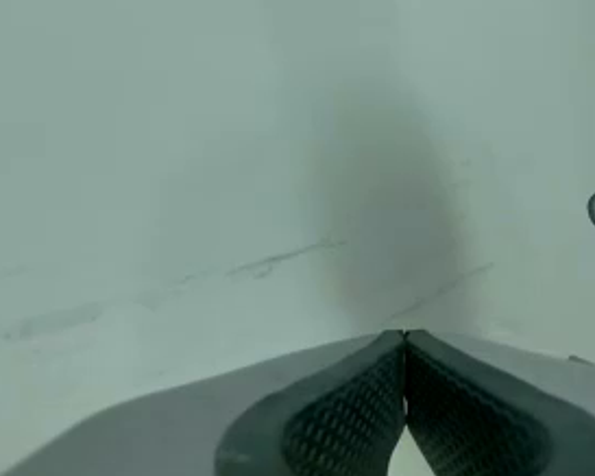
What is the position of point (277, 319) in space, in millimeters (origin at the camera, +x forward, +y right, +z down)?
(469, -28, 112)

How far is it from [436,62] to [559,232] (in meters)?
0.512

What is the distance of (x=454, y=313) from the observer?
0.553 meters

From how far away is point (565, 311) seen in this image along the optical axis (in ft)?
2.177

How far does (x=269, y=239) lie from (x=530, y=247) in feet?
1.805

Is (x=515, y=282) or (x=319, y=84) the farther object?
(x=515, y=282)

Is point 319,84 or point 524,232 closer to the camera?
point 319,84

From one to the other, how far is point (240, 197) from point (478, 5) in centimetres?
58.6

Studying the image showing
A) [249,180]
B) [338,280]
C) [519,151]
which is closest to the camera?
[249,180]

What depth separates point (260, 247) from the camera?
44.8cm

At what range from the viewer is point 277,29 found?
40.5 cm

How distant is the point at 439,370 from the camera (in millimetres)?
87

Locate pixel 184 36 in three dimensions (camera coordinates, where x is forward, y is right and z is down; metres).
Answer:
(0.378, -0.157, -0.245)

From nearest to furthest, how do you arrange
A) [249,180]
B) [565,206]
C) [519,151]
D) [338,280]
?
[249,180] < [338,280] < [519,151] < [565,206]

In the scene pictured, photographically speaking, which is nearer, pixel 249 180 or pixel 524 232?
pixel 249 180

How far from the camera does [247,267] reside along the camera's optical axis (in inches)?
17.62

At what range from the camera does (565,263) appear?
645 millimetres

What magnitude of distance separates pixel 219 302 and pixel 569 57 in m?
0.974

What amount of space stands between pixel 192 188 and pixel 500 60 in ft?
2.013

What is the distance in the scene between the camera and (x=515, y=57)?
1.724ft

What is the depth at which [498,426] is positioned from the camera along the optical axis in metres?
0.063

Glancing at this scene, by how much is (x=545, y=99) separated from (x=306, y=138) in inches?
23.30

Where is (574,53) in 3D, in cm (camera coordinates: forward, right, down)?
(58.2, 72.2, -48.3)
